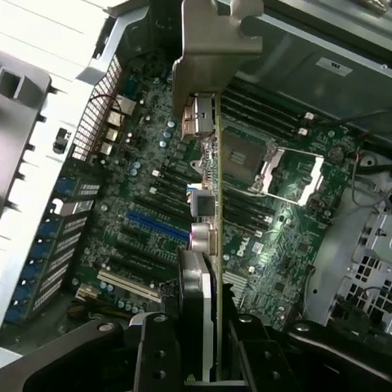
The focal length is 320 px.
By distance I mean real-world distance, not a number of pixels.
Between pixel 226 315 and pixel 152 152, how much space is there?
0.984 feet

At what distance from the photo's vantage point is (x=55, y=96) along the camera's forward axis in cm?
40.7

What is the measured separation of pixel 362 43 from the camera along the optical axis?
0.858ft

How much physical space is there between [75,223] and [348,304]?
31.5cm

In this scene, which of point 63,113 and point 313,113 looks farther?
point 313,113

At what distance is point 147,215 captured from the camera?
0.398 metres

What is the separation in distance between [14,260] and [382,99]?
0.363 m

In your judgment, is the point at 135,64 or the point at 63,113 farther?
the point at 135,64

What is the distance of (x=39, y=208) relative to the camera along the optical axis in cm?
24.4

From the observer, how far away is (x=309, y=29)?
25.9cm

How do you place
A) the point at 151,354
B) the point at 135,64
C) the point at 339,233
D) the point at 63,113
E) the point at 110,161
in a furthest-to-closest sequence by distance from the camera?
1. the point at 339,233
2. the point at 110,161
3. the point at 135,64
4. the point at 63,113
5. the point at 151,354

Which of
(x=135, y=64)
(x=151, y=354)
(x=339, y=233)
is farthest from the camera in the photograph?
(x=339, y=233)

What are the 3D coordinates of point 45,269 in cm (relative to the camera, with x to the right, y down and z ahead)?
(-14.0, 6.8, 29.0)

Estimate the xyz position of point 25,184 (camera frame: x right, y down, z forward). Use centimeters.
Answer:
(-22.4, -1.4, 40.6)

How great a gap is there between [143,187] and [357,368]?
336 mm

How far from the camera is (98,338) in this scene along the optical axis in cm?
9.1

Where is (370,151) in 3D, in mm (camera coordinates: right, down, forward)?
(231, -59, 438)

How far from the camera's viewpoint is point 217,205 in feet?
0.433

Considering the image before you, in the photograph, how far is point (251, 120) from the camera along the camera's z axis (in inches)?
15.99

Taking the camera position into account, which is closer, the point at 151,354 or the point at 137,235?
the point at 151,354

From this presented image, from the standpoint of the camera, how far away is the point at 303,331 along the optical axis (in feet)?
0.332

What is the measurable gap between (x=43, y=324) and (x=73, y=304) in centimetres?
3.7

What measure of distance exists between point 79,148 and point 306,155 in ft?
0.898
